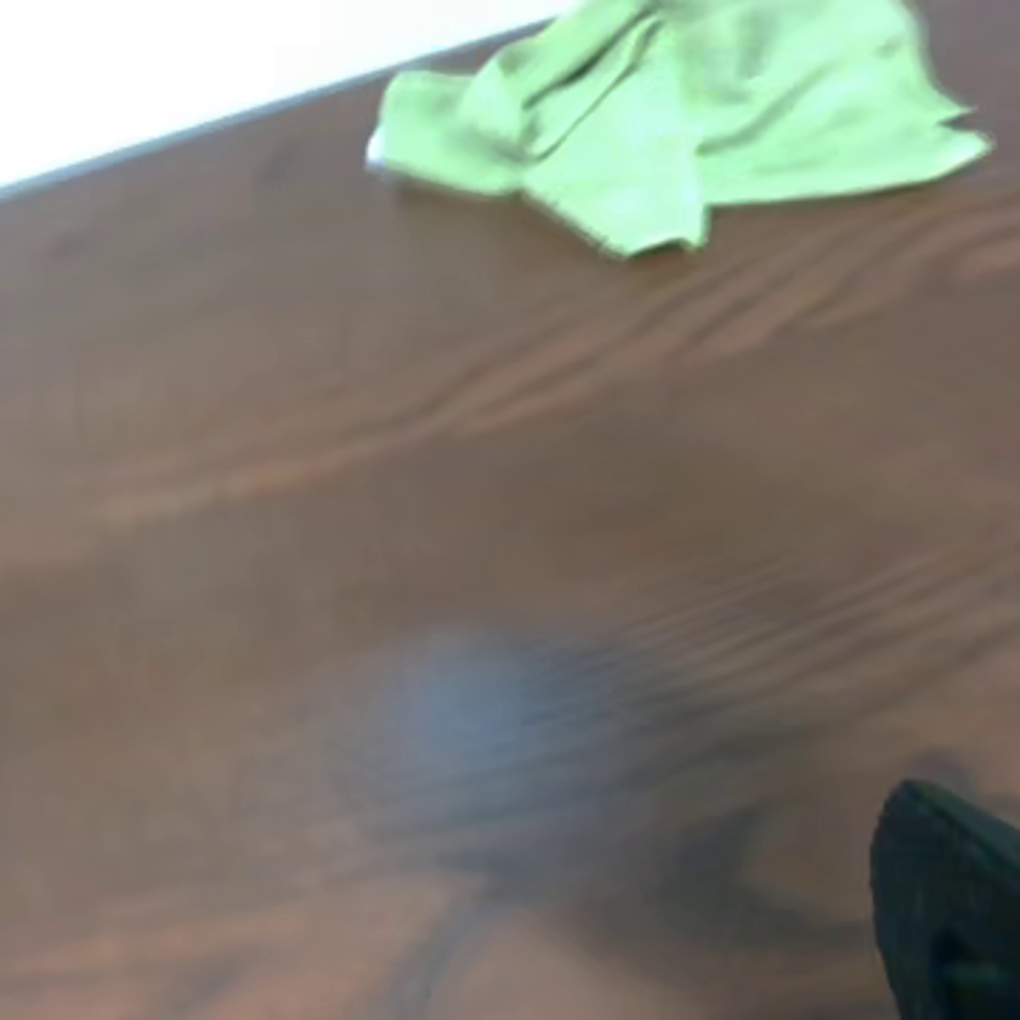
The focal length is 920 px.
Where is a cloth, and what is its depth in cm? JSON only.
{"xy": [672, 109], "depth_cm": 44.7}
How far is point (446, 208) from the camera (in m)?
0.494
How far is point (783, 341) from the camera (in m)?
0.383
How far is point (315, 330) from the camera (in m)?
0.450
